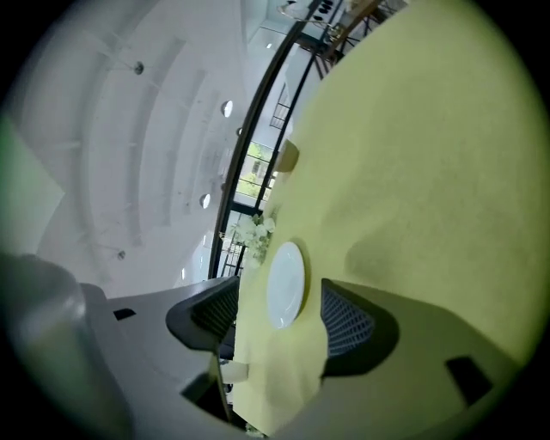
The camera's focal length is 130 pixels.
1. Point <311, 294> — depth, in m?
0.152 meters, roughly.
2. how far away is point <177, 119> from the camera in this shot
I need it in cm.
Maybe 263.4 centimeters.
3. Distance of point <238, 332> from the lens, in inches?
About 18.6 inches.
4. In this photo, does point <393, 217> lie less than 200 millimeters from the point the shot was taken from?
Yep
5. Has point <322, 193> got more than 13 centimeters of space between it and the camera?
Yep
